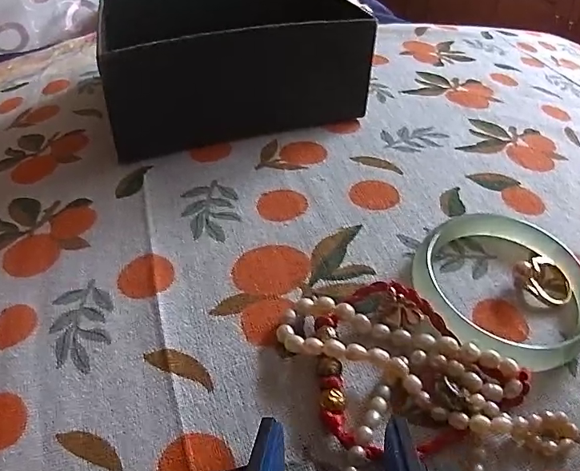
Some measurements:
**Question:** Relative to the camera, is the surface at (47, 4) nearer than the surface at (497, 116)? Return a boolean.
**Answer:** False

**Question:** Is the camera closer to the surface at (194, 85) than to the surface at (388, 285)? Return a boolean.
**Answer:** False

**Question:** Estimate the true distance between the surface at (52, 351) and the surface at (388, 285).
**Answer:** Best guess: 11.3 cm.

